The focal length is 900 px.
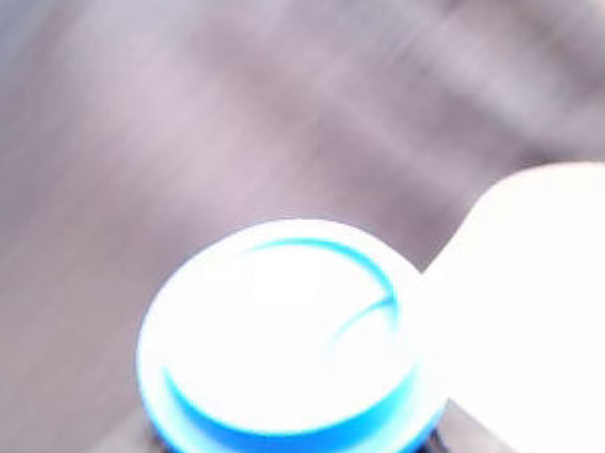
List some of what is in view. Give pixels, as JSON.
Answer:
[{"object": "blue coffee capsule", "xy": [292, 354]}]

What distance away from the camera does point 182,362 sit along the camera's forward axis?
3.80 inches

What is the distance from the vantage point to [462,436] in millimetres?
109

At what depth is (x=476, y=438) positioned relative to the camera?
0.356 feet

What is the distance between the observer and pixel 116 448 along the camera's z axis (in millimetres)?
106
